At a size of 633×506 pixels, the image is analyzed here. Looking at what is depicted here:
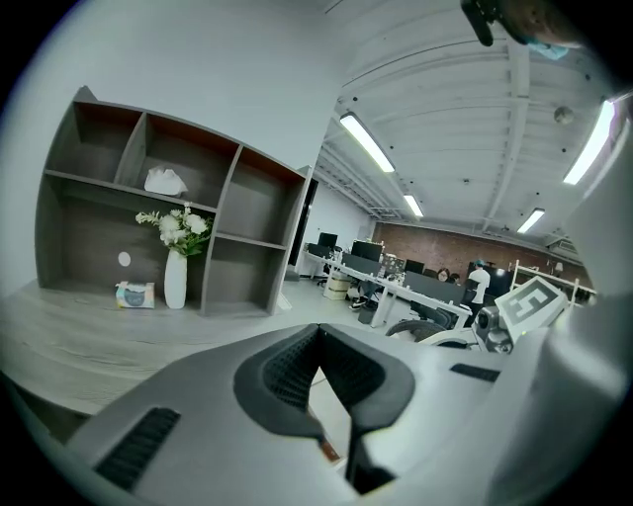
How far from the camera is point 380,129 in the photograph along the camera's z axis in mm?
1781

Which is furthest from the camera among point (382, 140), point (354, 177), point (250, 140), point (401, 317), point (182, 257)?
point (354, 177)

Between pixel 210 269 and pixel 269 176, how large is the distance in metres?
0.42

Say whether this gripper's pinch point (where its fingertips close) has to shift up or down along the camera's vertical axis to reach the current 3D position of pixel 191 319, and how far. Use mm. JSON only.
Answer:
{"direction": "down", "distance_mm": 145}

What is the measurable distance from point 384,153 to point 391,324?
2.91m

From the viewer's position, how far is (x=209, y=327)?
35.8cm

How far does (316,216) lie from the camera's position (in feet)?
13.85

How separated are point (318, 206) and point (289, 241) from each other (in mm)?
3900

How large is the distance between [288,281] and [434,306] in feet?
9.79

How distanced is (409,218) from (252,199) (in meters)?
6.11

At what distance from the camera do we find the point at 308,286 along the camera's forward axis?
3614mm

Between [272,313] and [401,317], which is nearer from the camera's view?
[272,313]

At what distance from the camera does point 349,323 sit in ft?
7.29

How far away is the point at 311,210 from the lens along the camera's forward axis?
4.08 m

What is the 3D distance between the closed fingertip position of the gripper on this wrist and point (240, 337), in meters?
0.40

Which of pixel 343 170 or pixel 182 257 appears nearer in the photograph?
pixel 182 257

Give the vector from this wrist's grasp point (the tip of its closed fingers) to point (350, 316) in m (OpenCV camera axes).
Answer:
(0.557, 1.039, 2.378)

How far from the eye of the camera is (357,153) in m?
2.52

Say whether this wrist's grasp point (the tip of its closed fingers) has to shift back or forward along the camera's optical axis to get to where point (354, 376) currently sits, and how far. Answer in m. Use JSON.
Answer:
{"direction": "back", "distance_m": 0.047}

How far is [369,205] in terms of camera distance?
507.9 centimetres

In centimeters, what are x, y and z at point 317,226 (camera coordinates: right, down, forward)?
(-1.5, -82.3, 432.4)

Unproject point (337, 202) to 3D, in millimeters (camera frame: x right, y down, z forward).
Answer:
(613, -1684, 4583)

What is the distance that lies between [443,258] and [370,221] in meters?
3.07

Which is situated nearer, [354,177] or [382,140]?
[382,140]

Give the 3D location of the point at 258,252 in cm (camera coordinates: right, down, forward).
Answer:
(-24.8, -1.0, 59.4)

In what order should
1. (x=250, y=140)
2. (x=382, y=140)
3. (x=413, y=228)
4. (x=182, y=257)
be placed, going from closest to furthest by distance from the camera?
(x=182, y=257) < (x=250, y=140) < (x=382, y=140) < (x=413, y=228)

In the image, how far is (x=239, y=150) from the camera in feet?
1.16
